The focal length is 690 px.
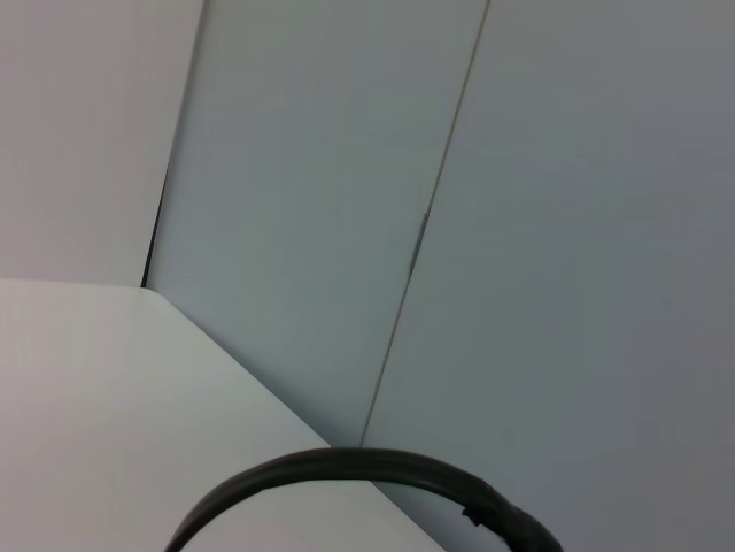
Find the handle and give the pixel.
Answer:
(378, 472)

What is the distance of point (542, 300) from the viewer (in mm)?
432

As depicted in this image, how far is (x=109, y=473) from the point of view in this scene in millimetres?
436

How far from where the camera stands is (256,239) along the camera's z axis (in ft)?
2.176

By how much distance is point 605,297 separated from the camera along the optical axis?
15.77 inches

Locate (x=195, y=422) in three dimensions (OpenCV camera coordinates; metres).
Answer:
(-0.137, 0.110, 0.532)

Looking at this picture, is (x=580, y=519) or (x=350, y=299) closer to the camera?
(x=580, y=519)

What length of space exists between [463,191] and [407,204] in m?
0.054

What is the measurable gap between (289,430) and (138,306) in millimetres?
275

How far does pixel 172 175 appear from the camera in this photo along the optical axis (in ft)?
2.571

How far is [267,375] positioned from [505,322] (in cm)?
27.3

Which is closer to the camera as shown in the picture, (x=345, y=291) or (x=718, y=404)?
(x=718, y=404)

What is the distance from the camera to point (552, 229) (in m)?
0.429

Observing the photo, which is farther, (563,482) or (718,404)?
(563,482)

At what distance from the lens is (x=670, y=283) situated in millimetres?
374

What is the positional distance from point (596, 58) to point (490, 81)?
0.255 ft

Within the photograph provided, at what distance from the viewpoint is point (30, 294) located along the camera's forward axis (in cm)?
68.9

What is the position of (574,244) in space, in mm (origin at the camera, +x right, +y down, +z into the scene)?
(119, -20, 417)
